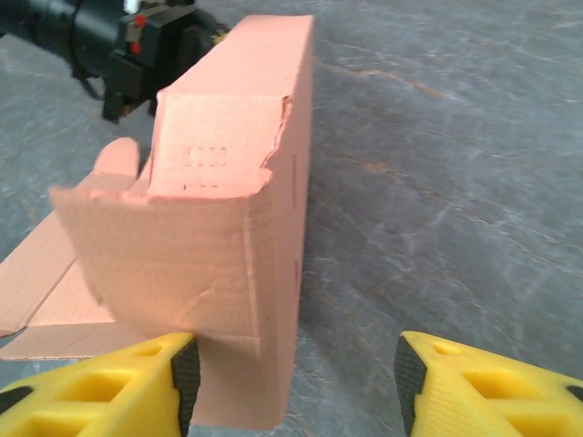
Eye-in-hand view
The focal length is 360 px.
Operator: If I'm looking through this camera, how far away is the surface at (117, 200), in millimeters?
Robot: 72
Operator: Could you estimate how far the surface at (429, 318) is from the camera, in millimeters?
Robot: 211
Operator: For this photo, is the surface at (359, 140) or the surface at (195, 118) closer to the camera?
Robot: surface at (195, 118)
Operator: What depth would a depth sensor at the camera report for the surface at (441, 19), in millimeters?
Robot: 366
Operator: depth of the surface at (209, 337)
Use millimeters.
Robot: 93
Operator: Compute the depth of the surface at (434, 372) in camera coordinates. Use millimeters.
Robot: 70
